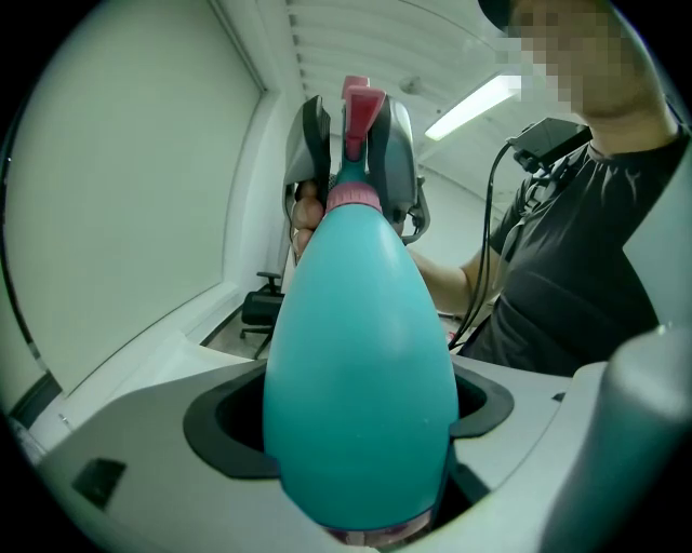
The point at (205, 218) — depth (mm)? Roughly 1138 mm
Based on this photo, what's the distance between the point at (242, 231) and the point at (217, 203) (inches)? Roughly 15 in
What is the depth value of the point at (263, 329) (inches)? Roughly 60 in
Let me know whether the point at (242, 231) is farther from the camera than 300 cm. No
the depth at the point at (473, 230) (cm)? Roughly 283 cm
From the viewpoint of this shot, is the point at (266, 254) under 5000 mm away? Yes
